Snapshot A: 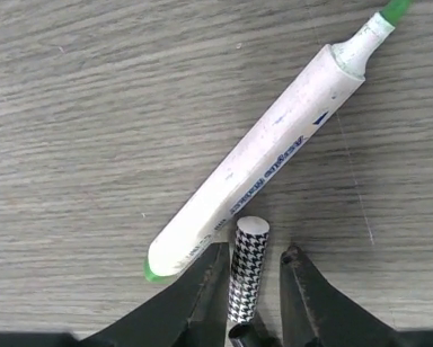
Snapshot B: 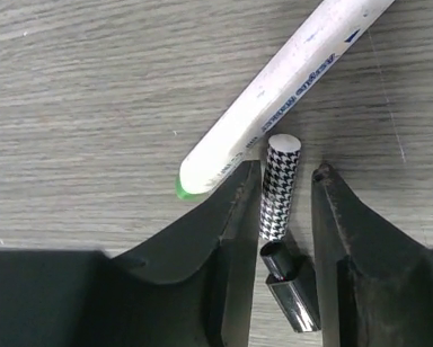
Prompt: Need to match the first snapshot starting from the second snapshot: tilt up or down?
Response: up

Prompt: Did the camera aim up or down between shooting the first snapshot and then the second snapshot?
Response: down

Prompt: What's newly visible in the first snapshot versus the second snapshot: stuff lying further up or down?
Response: up

